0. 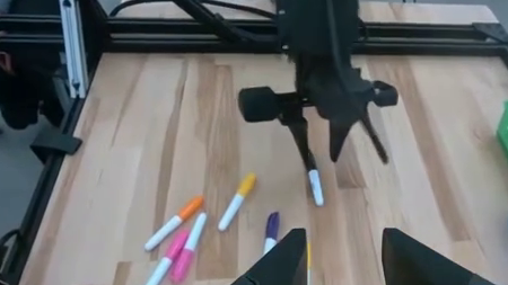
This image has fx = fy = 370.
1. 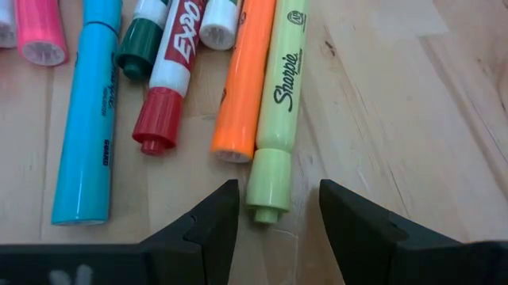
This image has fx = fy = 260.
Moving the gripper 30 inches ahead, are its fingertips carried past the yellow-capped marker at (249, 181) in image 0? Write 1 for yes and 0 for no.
1

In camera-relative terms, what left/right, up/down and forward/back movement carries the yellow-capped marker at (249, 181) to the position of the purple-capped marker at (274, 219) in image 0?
right: 1.4 inches, then down: 1.8 inches, then back: 1.1 inches

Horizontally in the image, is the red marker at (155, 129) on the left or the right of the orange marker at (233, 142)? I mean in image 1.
left

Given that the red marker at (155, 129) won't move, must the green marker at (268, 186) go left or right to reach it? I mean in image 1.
left

